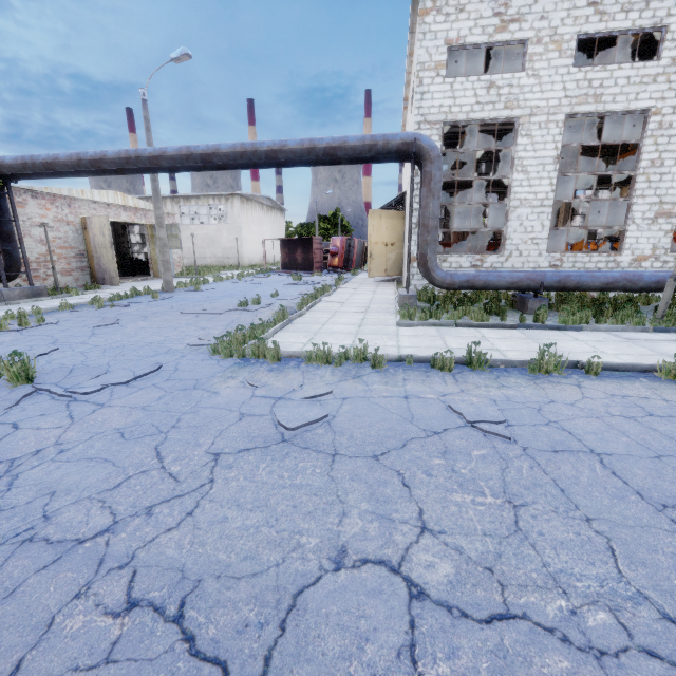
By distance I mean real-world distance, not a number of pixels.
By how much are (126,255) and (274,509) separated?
32.6 meters

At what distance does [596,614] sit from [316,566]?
5.31 ft

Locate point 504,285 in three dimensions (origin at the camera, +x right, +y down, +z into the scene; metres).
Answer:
(5.15, -1.62, 10.46)

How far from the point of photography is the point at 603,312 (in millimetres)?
9570

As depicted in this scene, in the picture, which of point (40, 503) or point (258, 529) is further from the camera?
point (40, 503)

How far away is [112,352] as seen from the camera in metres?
6.95

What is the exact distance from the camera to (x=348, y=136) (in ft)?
33.3

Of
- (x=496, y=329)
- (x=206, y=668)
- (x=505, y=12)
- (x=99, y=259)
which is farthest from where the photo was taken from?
(x=99, y=259)

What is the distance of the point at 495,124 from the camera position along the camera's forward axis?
13883 mm

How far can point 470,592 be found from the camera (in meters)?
2.02

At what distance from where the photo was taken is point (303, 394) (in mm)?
4766

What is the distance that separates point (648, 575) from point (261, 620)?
238 cm

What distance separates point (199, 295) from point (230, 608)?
15.7m

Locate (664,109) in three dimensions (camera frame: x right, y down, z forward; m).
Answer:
(11.89, -8.31, 12.29)

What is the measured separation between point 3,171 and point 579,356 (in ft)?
61.6

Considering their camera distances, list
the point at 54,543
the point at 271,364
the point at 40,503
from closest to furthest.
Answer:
the point at 54,543 → the point at 40,503 → the point at 271,364

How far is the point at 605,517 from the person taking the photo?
8.46 ft

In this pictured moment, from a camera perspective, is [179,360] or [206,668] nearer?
[206,668]

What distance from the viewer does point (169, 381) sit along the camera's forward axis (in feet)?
17.5

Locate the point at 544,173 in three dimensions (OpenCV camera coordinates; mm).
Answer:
(8167, -6496, 13367)

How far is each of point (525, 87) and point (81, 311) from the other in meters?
18.2

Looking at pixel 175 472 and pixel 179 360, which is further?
pixel 179 360

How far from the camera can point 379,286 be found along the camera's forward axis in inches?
750
